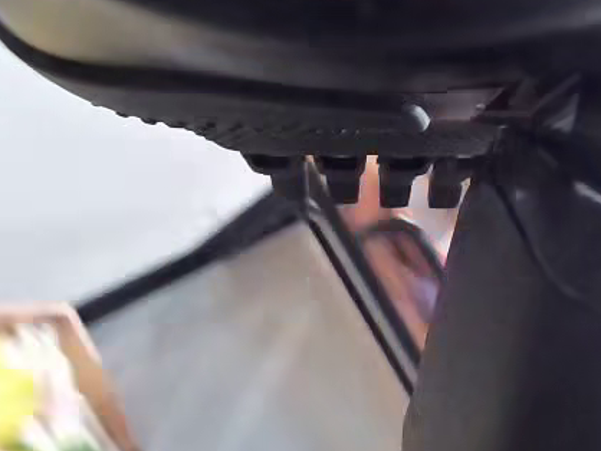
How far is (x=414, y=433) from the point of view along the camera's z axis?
7.4cm

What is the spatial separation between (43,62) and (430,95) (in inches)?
2.03

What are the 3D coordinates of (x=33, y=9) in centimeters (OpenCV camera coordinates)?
(-3.0, -2.4, 5.4)

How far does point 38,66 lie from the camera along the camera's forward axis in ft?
0.21

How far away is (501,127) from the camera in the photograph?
0.06 m

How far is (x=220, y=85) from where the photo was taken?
2.35 inches

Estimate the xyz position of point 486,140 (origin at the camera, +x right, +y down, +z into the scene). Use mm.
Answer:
(31, -15, 68)

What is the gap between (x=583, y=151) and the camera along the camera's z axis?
0.05 m

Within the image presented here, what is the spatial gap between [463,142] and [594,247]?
0.03 metres

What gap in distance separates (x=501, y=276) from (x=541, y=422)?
18 millimetres

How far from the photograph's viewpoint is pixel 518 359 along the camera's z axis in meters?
0.05

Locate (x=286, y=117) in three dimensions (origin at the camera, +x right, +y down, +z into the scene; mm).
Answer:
(-2, -17, 68)

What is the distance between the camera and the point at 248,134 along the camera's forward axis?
0.258 feet

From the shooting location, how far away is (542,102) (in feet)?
0.17

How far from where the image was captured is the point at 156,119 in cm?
7.3

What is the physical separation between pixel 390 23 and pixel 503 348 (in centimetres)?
4.1

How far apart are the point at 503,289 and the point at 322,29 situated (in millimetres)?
38
